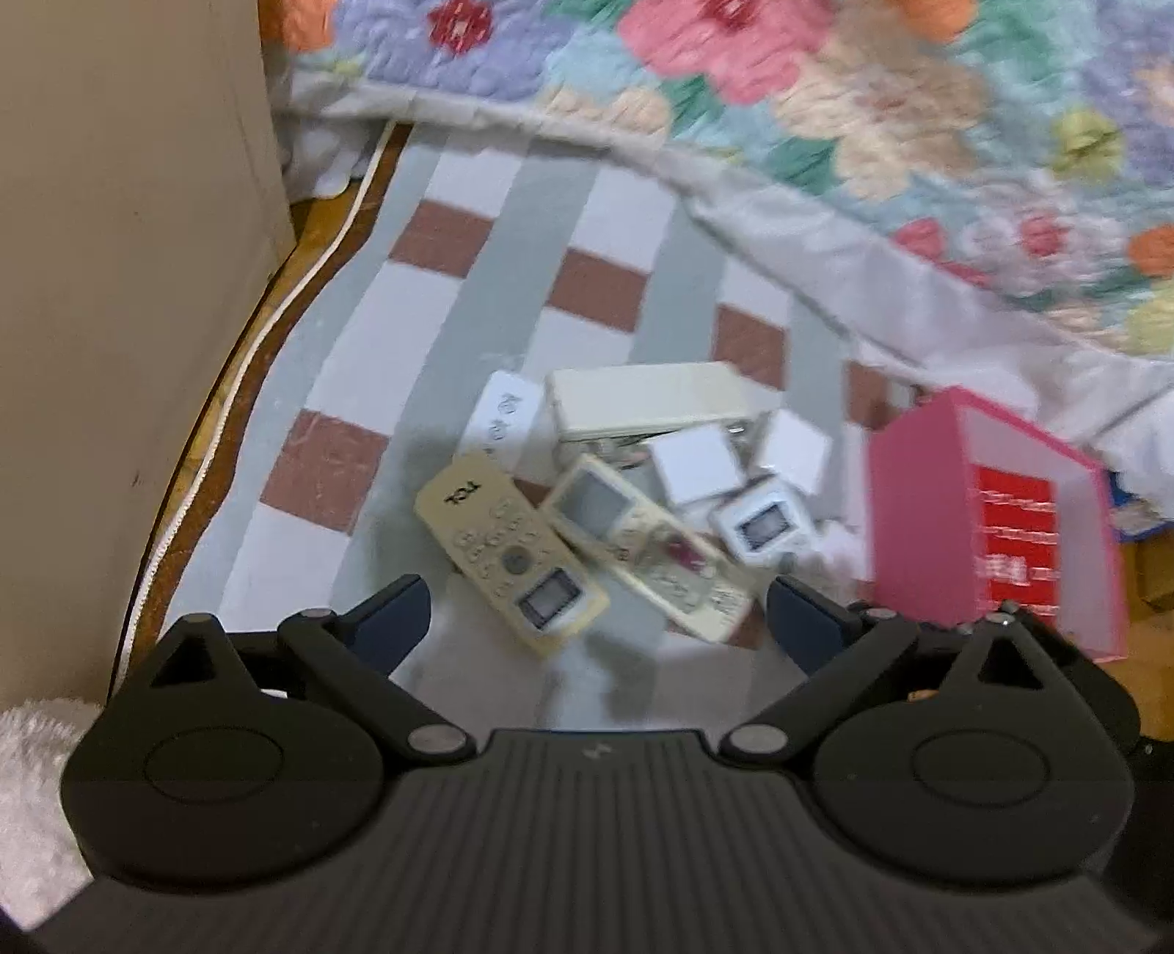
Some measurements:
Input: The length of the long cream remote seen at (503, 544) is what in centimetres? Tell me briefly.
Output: close to 12.3 centimetres
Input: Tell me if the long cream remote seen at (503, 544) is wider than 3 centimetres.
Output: yes
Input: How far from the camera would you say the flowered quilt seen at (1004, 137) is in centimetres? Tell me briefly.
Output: Approximately 25.7 centimetres.
